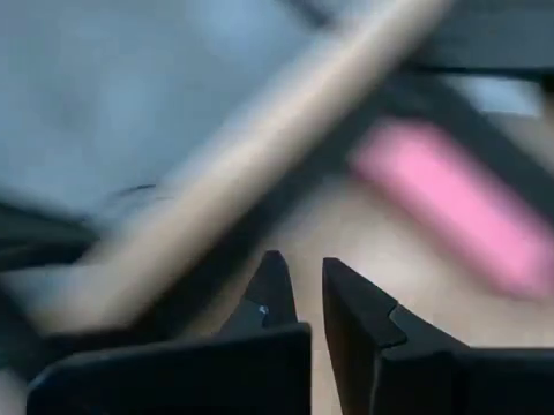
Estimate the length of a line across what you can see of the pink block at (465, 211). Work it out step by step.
Actual size ≈ 3.0 cm
Edge pixels: (443, 238), (495, 177)
Size in pixels = √((495 - 443)² + (238 - 177)²) = 80 px
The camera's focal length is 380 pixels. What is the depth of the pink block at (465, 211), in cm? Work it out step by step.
Distance = focal length · actual size / size in pixels = 380 · 3.0 / 80 = 14.2 cm
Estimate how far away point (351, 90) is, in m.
0.14
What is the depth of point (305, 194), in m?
0.14
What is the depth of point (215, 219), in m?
0.13
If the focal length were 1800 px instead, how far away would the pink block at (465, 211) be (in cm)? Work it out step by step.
Distance = focal length · actual size / size in pixels = 1800 · 3.0 / 80 = 67.5 cm
